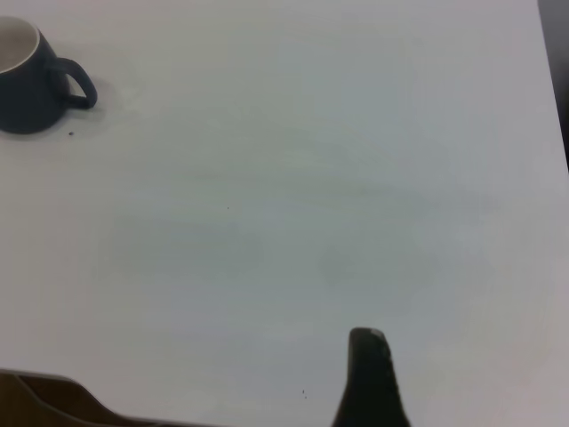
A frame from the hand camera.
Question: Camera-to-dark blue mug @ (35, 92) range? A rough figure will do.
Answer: about 0.51 metres

